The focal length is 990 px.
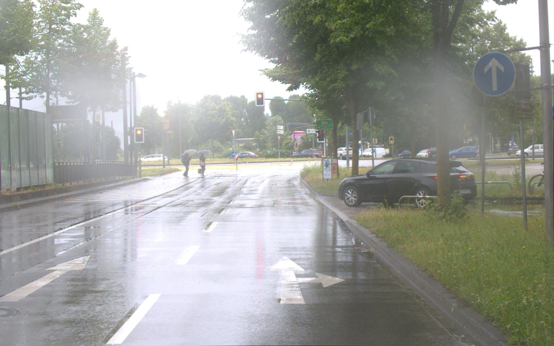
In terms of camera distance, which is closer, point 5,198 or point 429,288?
point 429,288

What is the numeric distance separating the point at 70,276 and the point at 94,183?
30.2 m

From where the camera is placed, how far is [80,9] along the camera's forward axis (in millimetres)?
37251

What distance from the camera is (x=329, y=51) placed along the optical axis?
119ft

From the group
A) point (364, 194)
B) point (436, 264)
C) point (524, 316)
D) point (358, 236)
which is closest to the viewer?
point (524, 316)

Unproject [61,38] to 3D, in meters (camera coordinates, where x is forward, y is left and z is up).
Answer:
(36.81, 7.97, 4.86)

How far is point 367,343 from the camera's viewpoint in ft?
27.6

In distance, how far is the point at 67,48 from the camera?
129 feet

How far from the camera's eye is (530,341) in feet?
24.0

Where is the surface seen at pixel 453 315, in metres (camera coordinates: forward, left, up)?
(9.61, -1.73, -1.41)

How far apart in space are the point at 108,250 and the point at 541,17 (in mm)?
51849

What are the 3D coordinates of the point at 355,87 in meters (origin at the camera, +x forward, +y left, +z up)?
(36.75, -3.00, 3.04)

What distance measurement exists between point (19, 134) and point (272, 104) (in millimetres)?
35913

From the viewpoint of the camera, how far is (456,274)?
10950 mm

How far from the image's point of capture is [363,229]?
2036 cm

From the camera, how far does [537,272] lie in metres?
10.5

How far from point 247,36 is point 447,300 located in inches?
1203

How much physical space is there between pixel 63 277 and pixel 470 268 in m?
5.42

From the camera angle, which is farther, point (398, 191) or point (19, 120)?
point (19, 120)

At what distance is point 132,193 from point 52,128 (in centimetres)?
753

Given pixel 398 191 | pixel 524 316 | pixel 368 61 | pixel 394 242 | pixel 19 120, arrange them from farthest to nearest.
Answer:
1. pixel 368 61
2. pixel 19 120
3. pixel 394 242
4. pixel 398 191
5. pixel 524 316

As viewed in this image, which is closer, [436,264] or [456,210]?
[436,264]

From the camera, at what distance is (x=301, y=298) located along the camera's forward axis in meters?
11.1
